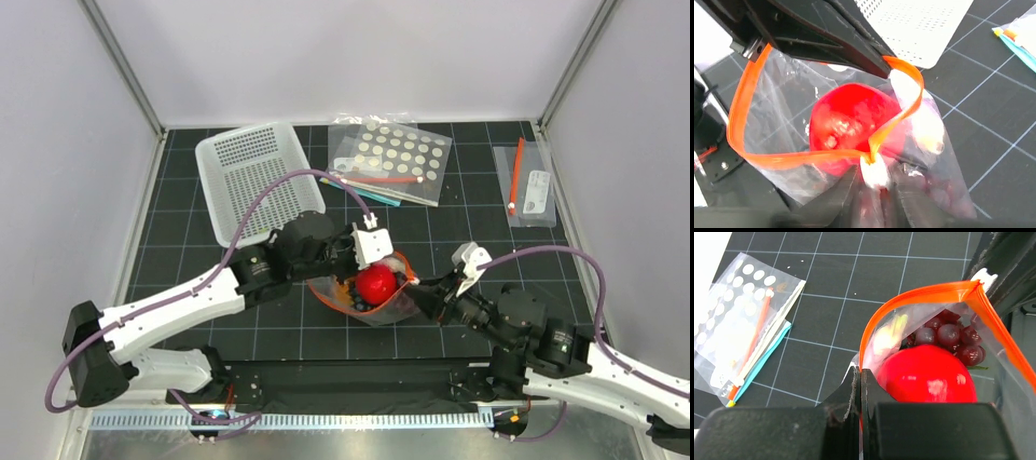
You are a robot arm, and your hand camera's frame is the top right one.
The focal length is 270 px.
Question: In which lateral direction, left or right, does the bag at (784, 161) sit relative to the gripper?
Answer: With the gripper as reference, the bag at (784, 161) sits to the left.

